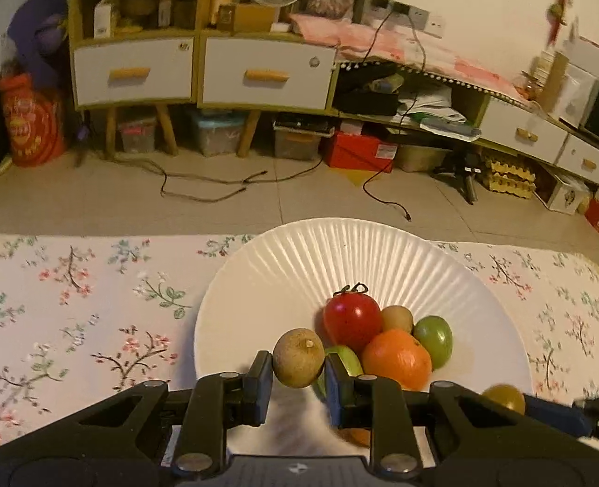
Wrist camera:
### what is distance of the surface at column 226, row 198 to the camera
1. 90.1 cm 2. 50.6 cm
1.

### What is the depth value of the stem nub at column 310, row 344?
1. 29.0 cm 2. 14.2 cm 3. 20.3 cm
2.

### is the camera less than 68 cm away from the surface at column 343, row 1
1. No 2. Yes
1.

